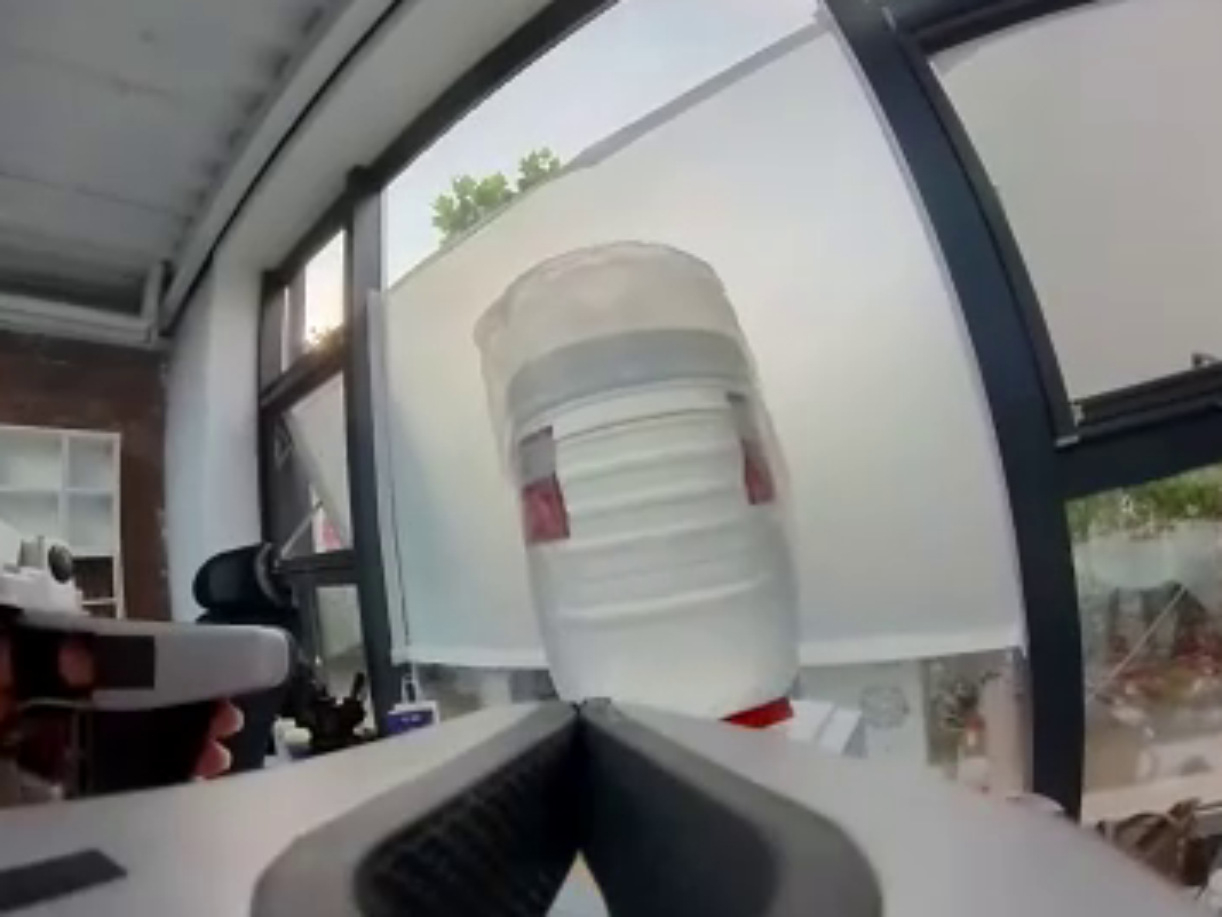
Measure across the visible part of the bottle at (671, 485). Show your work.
Real span ≈ 23.1 cm
Opposite edges: (523, 519), (781, 461)
Apparent span = √((781 - 523)² + (519 - 461)²) = 264 px
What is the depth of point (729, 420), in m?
0.423
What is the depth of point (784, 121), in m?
0.902
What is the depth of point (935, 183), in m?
0.663
